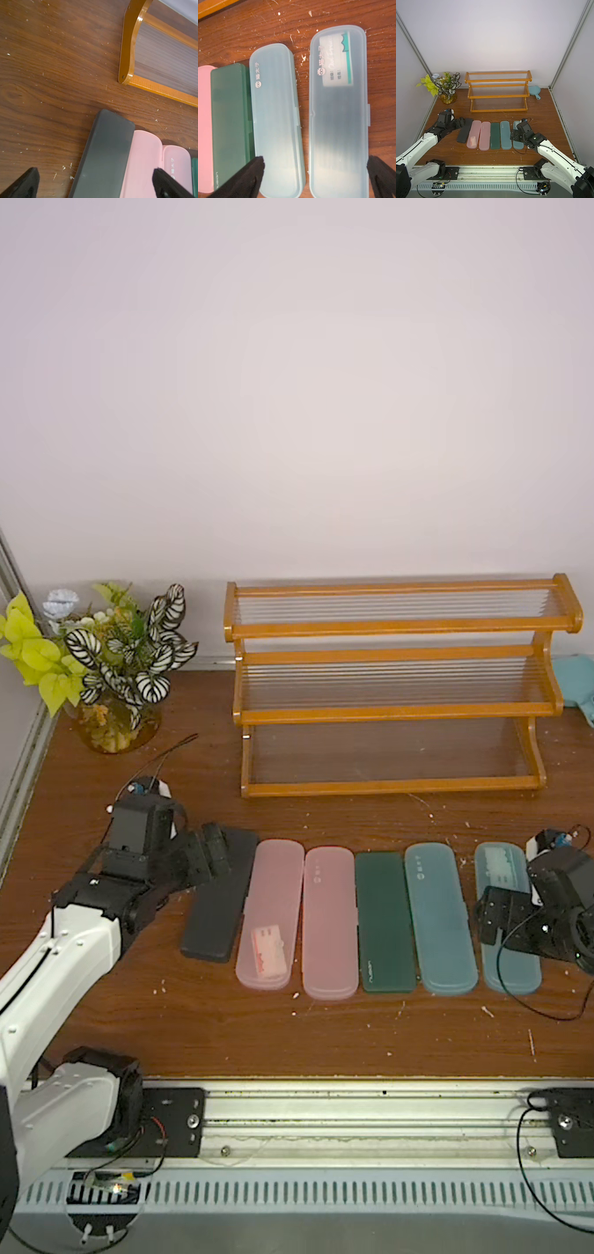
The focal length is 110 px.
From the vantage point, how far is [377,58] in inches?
5.58

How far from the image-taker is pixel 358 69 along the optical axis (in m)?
0.134

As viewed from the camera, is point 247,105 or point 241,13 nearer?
point 247,105

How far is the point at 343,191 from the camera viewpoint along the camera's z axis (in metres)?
0.141

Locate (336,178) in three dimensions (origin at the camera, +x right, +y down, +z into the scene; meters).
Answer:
(0.053, 0.099, 0.144)

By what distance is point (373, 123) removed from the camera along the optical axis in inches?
5.49

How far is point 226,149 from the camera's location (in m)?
0.203

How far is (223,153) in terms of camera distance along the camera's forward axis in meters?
0.203

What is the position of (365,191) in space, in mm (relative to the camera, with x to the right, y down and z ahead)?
(84, 105, 128)

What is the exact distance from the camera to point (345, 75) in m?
0.140

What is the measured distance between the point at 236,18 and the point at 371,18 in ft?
0.836

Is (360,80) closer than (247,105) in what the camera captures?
Yes

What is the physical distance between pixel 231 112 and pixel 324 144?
0.161 meters

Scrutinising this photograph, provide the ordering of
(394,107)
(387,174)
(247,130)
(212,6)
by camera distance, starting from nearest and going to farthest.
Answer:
(387,174) < (394,107) < (247,130) < (212,6)

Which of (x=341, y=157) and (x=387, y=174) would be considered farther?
(x=341, y=157)

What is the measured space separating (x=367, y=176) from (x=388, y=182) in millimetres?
82

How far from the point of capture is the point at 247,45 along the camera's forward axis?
0.236 meters

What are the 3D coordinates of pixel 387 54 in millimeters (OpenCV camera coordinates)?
(121, -55, 137)

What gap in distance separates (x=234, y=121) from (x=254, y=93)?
0.054 meters

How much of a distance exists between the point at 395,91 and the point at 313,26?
151mm

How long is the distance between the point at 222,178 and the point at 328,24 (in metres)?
0.286

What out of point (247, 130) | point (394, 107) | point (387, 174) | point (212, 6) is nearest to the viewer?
point (387, 174)

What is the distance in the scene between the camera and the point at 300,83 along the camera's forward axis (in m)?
0.189
